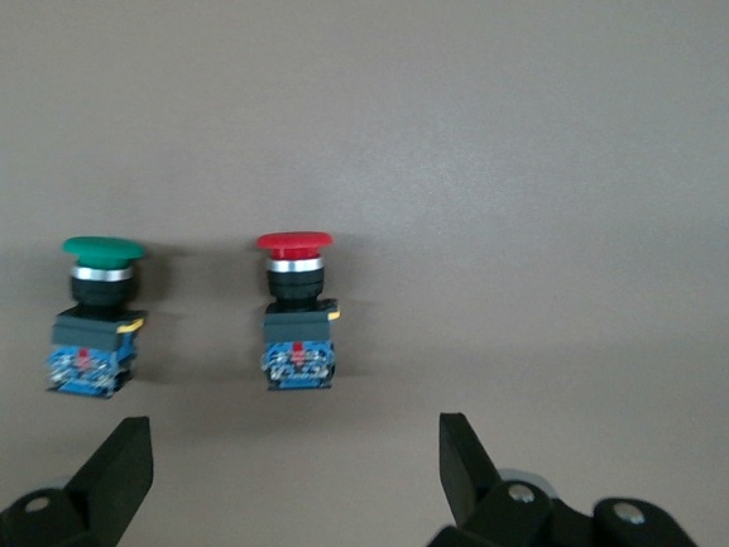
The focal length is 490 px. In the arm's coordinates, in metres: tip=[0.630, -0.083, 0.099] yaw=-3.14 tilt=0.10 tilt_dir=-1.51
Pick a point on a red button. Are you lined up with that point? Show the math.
Red button: pixel (297, 312)
Where the gripper would land: (305, 360)
Offset right in the image ≈ -0.004 m
Offset up in the image ≈ 0.024 m
Image right, in the arm's axes = (cos(yaw), sin(yaw)) = (cos(-3.14), sin(-3.14)) = (-1.000, -0.002)
Image up, in the arm's axes = (-sin(yaw), cos(yaw)) = (0.002, -1.000)
Move = offset right · image right + offset up · image up = -0.004 · (-1.000, -0.002) + 0.024 · (0.002, -1.000) = (0.004, -0.024) m
New position = tip + move = (0.630, -0.083) + (0.004, -0.024) = (0.634, -0.107) m
Distance to move = √(0.004² + (-0.024)²) = 0.024 m
Lined up (within 0.02 m)? 0.024 ≥ 0.02, so no
